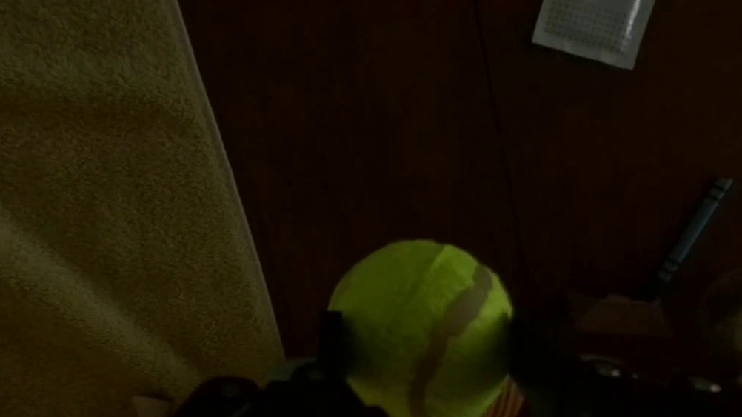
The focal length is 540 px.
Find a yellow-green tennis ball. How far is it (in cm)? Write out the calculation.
Location: (418, 298)
Opposite edges: (346, 274), (500, 390)
Apparent span = √((500 − 346)² + (390 − 274)²) = 193 px
Actual span ≈ 6.1 cm
Depth = focal length × actual span / apparent span = 540 × 6.1 / 193 = 17.1 cm
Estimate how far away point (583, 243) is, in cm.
35.0
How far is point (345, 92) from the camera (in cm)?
32.4
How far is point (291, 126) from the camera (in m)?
0.327
